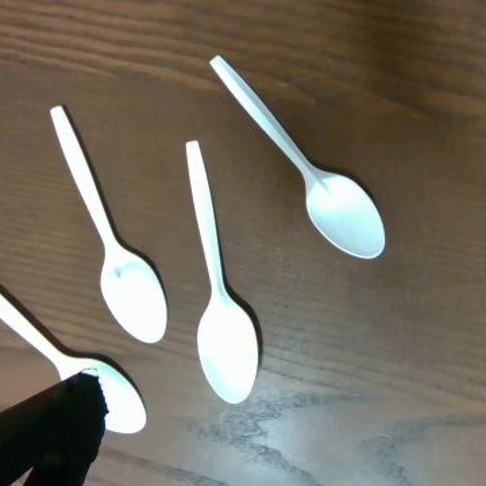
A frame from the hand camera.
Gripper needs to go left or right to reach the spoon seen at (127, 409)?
left
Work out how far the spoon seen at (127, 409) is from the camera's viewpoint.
28.2 cm
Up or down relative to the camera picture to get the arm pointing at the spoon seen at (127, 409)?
down
